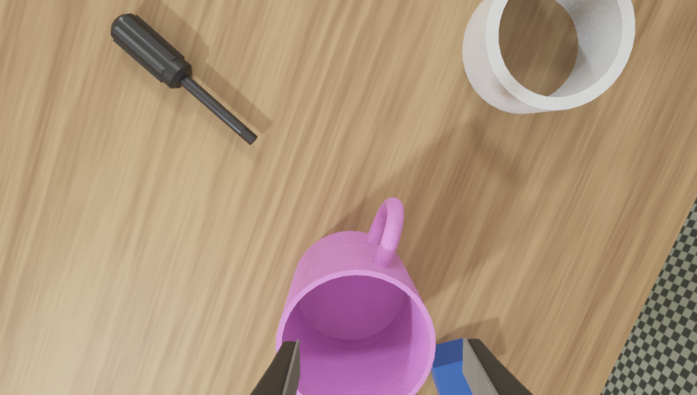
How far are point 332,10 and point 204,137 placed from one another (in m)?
0.13

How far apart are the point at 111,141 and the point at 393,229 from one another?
21.4cm

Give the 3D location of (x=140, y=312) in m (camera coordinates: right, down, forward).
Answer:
(-0.159, 0.087, 0.326)

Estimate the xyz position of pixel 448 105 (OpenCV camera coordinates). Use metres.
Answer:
(0.072, -0.066, 0.310)

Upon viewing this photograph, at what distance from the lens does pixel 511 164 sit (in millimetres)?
318

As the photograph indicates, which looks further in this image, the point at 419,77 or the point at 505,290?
the point at 505,290

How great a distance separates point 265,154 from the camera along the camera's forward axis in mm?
311

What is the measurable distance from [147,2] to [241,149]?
0.12 meters

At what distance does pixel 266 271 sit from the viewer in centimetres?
32.4

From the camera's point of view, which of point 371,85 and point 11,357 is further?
point 11,357

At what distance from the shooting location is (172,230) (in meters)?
0.32

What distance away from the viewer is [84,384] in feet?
1.09

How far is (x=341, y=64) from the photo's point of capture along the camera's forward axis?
30.4cm

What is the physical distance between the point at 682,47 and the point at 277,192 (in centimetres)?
31.2

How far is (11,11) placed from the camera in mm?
293

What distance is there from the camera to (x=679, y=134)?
318mm

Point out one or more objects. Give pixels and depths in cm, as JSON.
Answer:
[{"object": "mug", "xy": [358, 314], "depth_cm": 32.7}, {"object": "screwdriver", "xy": [168, 66], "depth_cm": 28.0}, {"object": "block", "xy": [450, 369], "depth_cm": 30.7}]
